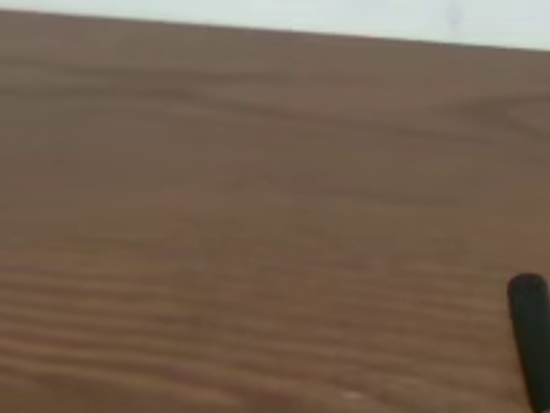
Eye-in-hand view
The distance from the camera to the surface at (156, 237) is 43.8 cm.
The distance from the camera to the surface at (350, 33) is 61.8 cm.
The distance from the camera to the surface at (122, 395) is 35.2 cm.
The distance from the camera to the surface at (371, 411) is 32.7 cm.
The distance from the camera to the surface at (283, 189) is 46.5 cm.
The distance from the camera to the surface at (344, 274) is 39.8 cm.
